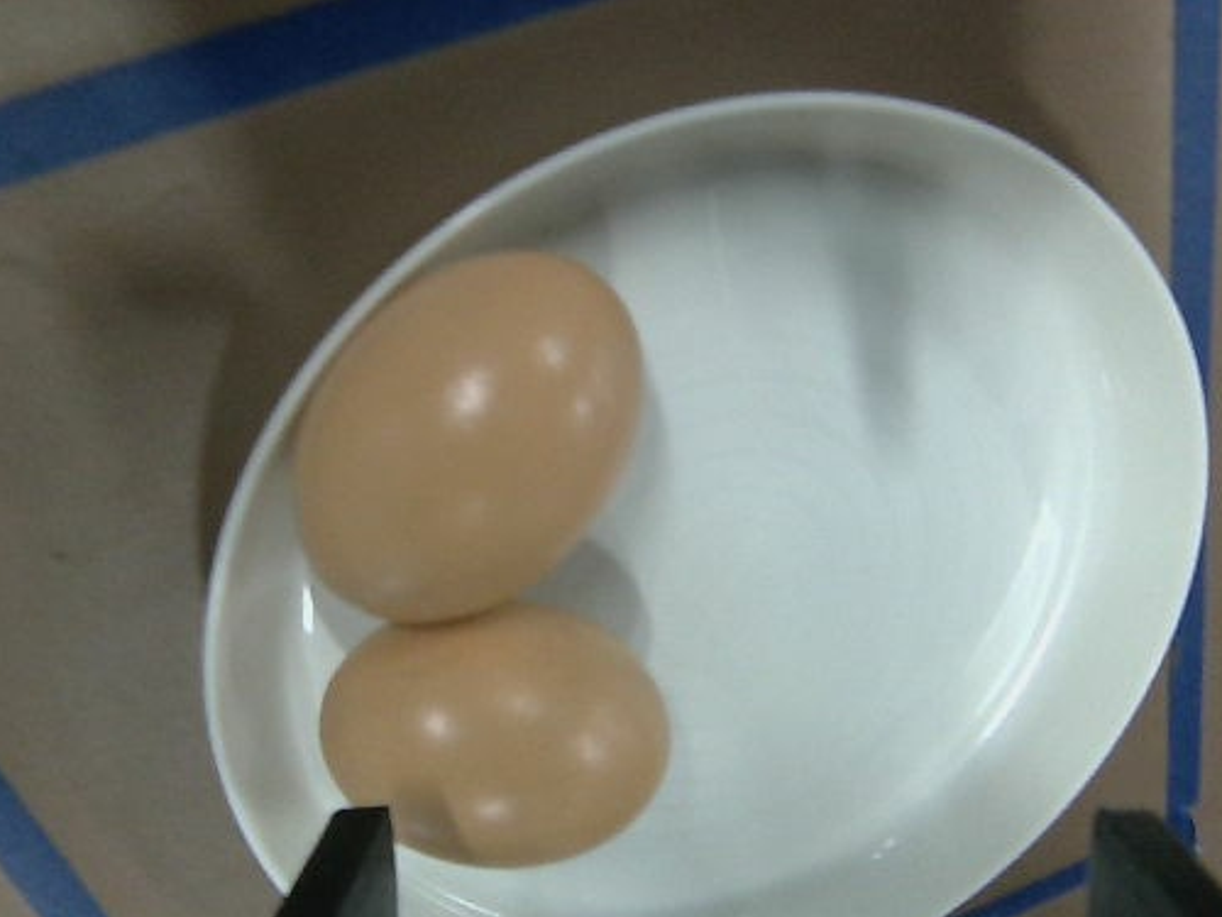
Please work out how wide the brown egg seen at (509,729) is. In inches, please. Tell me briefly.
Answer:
In reality, the brown egg seen at (509,729) is 2.1 in wide.
